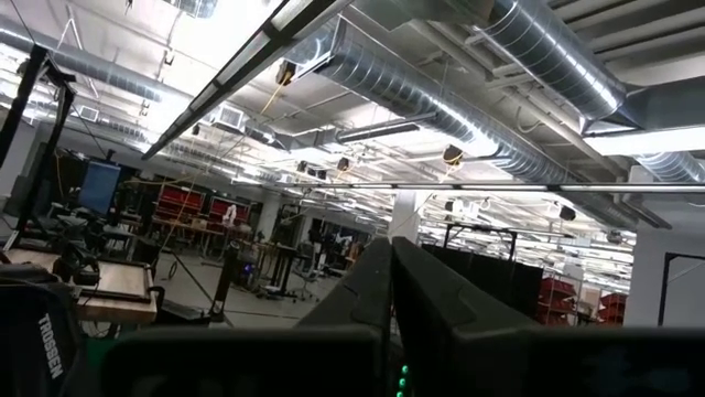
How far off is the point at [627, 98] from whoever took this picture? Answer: about 247.0 cm
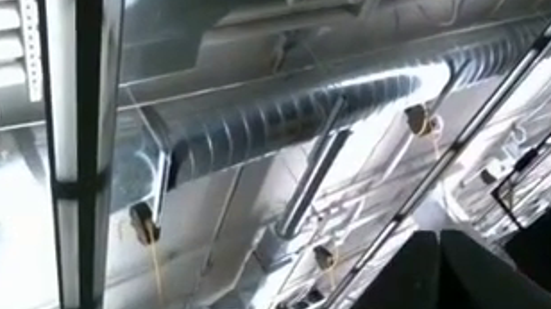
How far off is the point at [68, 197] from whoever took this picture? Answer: about 231.9 cm
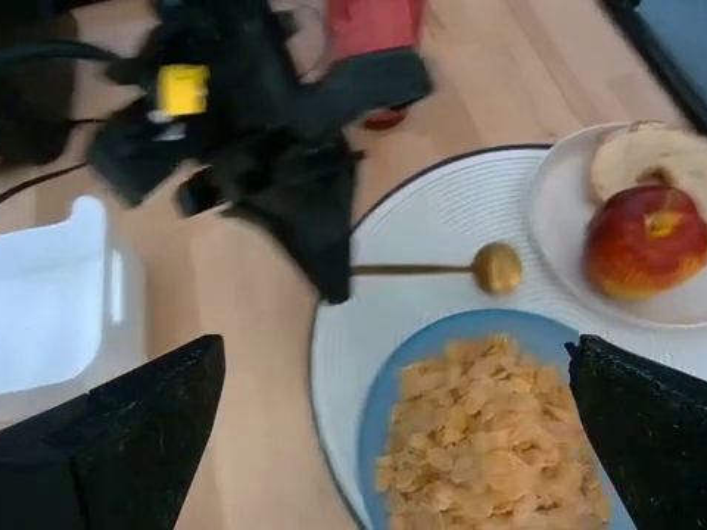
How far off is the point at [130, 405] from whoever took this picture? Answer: about 7.1 cm
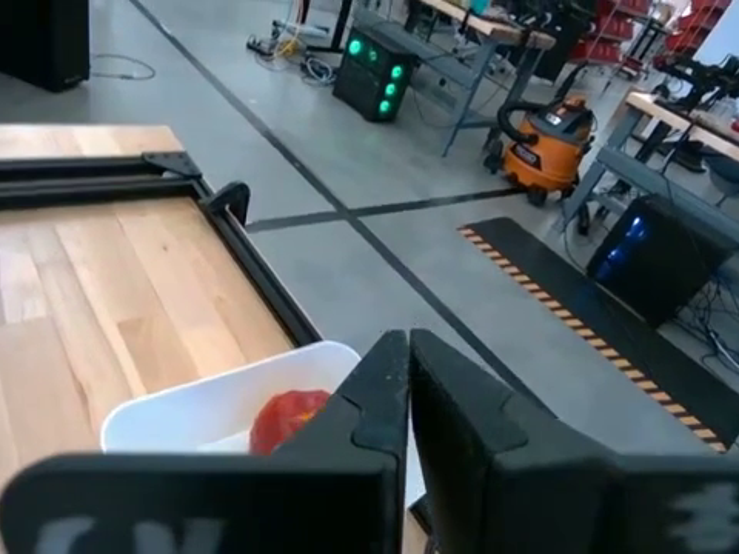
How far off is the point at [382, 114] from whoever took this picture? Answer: about 358.7 cm
